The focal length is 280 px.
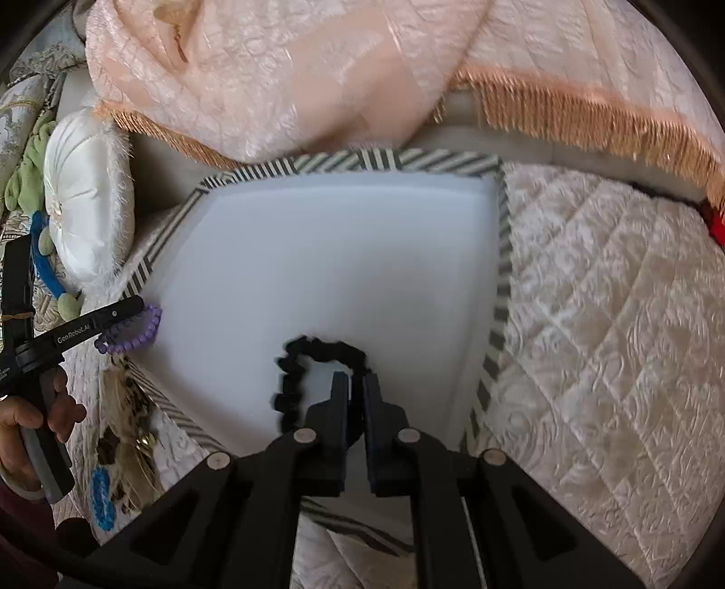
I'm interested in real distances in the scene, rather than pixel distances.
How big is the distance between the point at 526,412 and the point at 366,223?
0.164 m

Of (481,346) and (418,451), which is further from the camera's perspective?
(481,346)

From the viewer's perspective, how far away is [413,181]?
19.6 cm

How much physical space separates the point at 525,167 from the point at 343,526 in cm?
28.2

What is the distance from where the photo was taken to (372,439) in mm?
77

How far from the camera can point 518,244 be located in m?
0.156

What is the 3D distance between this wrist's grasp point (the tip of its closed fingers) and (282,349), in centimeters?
6.2

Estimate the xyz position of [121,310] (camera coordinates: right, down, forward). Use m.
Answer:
(-0.215, 0.000, 0.195)

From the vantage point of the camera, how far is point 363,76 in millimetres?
148

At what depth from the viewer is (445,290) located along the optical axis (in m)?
0.155

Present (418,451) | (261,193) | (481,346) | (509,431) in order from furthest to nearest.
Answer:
(261,193) > (481,346) > (509,431) > (418,451)

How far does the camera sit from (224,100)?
8.07 inches

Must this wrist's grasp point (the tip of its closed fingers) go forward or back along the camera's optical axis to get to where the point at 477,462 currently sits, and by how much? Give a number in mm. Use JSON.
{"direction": "back", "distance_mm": 65}

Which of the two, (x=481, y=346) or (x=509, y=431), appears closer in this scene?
(x=509, y=431)

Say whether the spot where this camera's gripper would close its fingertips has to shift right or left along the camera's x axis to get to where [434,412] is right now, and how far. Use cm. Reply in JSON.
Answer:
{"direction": "right", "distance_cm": 4.0}

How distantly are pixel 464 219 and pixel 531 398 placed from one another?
12.4 cm

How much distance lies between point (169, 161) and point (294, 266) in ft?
1.217

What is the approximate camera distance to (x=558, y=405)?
0.347ft

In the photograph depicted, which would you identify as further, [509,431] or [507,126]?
[507,126]

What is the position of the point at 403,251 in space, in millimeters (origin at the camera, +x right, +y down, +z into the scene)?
(35, -39, 178)

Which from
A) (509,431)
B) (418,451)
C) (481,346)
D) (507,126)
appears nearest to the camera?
(418,451)

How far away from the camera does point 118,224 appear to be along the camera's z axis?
0.293 metres

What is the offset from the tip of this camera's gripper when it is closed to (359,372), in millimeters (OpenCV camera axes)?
(4, -4, 11)

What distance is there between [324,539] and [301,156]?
0.922 feet

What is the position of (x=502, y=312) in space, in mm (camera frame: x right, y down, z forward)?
(65, 1, 107)

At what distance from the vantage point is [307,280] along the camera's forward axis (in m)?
0.191
